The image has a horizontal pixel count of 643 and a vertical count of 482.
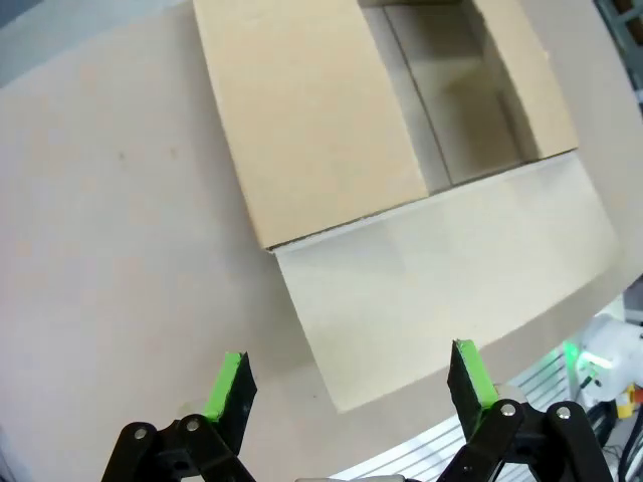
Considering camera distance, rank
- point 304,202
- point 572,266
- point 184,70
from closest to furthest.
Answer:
point 304,202
point 572,266
point 184,70

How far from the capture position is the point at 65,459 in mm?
317

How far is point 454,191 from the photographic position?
302 mm

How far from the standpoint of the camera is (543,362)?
609mm

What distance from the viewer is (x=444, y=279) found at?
0.942 feet

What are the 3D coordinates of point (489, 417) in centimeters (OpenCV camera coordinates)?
(4.7, 4.8, 8.6)

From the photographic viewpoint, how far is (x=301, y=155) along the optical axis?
0.253 meters

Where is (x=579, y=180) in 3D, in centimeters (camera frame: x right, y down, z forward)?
(28.3, -7.3, 32.6)

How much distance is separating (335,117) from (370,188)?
0.186 ft

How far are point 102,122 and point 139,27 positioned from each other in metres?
0.127

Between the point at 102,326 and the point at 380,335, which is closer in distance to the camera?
the point at 380,335

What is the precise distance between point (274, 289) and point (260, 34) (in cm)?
24.5

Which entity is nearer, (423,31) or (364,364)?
(364,364)

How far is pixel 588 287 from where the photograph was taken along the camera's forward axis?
0.471 m

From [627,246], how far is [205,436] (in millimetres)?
719

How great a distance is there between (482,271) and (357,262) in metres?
0.112

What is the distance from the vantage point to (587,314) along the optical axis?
0.471 m

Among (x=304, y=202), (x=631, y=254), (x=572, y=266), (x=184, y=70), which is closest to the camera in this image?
(x=304, y=202)

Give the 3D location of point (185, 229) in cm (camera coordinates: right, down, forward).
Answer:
(-14.0, -1.7, 35.5)

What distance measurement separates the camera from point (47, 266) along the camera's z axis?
1.057ft

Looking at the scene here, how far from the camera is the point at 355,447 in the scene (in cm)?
39.2

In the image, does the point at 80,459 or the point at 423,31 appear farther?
the point at 423,31

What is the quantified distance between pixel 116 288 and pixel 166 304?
0.192 ft
